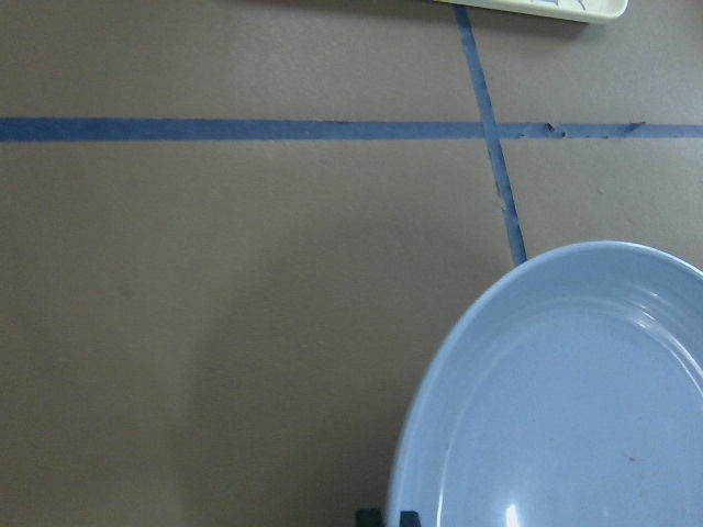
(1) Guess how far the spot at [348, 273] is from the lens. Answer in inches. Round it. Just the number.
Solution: 9
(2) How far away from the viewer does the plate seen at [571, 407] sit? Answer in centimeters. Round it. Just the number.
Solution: 20
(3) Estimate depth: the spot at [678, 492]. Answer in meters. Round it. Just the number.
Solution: 0.21
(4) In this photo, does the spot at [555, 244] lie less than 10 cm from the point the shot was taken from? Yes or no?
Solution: No
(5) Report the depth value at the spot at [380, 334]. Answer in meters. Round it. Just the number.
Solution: 0.24
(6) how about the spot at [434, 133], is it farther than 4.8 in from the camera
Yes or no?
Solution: Yes
